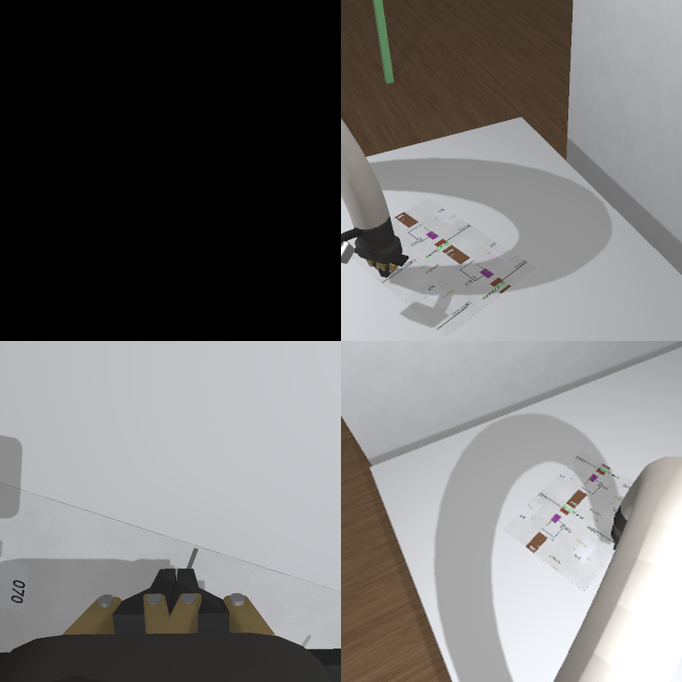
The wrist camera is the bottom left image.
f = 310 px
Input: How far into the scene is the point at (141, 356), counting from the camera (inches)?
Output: 4
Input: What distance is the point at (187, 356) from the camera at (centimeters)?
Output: 11
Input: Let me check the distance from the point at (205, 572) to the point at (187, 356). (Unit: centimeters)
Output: 9
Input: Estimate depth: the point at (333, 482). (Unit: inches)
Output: 5
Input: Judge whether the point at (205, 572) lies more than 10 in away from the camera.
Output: no
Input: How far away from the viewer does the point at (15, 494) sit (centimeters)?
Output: 13
